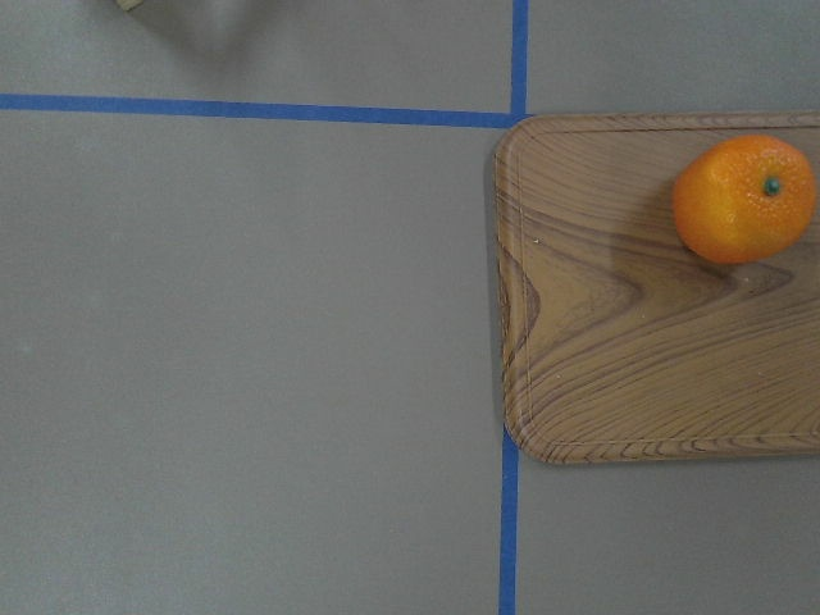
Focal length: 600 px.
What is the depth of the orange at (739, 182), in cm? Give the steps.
Actual span ≈ 6.9 cm
Edges: (727, 140), (763, 259)
Apparent span = √((763 − 727)² + (259 − 140)²) = 124 px
Distance = focal length × actual span ÷ apparent span = 600 × 6.9 ÷ 124 = 33.4 cm
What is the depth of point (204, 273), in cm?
37.3
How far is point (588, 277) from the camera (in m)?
0.366
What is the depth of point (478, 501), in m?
0.367
